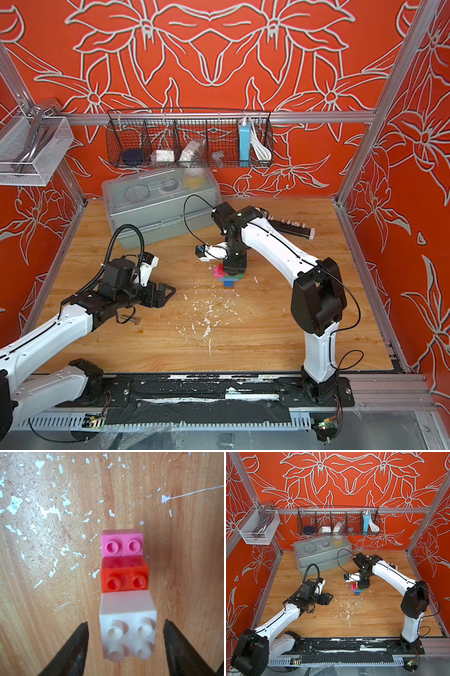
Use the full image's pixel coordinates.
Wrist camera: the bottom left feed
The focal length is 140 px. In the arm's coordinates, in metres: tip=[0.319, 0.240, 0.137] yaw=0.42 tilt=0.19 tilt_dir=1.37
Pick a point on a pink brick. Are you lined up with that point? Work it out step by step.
Pink brick: pixel (122, 543)
Going straight down, the gripper lands at: (127, 629)
Error right in the picture ≈ -0.001 m
Error up in the picture ≈ 0.051 m
Picture right, in the arm's axes = (cos(yaw), sin(yaw)) = (cos(0.42), sin(0.42)) = (0.913, 0.408)
Picture up, in the arm's axes = (-sin(yaw), cos(yaw)) = (-0.408, 0.913)
Move = error right × picture right + error up × picture up = -0.001 × (0.913, 0.408) + 0.051 × (-0.408, 0.913) = (-0.022, 0.046) m
Goal = tip + move = (0.319, 0.240) + (-0.022, 0.046) = (0.297, 0.286) m
Distance to move = √((-0.022)² + 0.046²) = 0.051 m
Lined up (within 0.02 m)? 0.051 ≥ 0.02, so no
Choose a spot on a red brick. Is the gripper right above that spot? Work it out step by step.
Red brick: pixel (125, 578)
Going straight down, the gripper lands at: (127, 629)
Error right in the picture ≈ -0.001 m
Error up in the picture ≈ 0.034 m
Picture right, in the arm's axes = (cos(yaw), sin(yaw)) = (cos(0.42), sin(0.42)) = (0.913, 0.408)
Picture up, in the arm's axes = (-sin(yaw), cos(yaw)) = (-0.408, 0.913)
Move = error right × picture right + error up × picture up = -0.001 × (0.913, 0.408) + 0.034 × (-0.408, 0.913) = (-0.015, 0.031) m
Goal = tip + move = (0.319, 0.240) + (-0.015, 0.031) = (0.304, 0.271) m
Distance to move = √((-0.015)² + 0.031²) = 0.034 m
Lined up (within 0.02 m)? 0.034 ≥ 0.02, so no
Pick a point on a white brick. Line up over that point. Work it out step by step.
White brick: pixel (127, 623)
Going straight down, the gripper lands at: (127, 629)
Error right in the picture ≈ -0.002 m
Error up in the picture ≈ 0.018 m
Picture right, in the arm's axes = (cos(yaw), sin(yaw)) = (cos(0.42), sin(0.42)) = (0.913, 0.408)
Picture up, in the arm's axes = (-sin(yaw), cos(yaw)) = (-0.408, 0.913)
Move = error right × picture right + error up × picture up = -0.002 × (0.913, 0.408) + 0.018 × (-0.408, 0.913) = (-0.009, 0.016) m
Goal = tip + move = (0.319, 0.240) + (-0.009, 0.016) = (0.310, 0.256) m
Distance to move = √((-0.009)² + 0.016²) = 0.018 m
Lined up to begin with (within 0.02 m)? 0.018 < 0.02, so yes
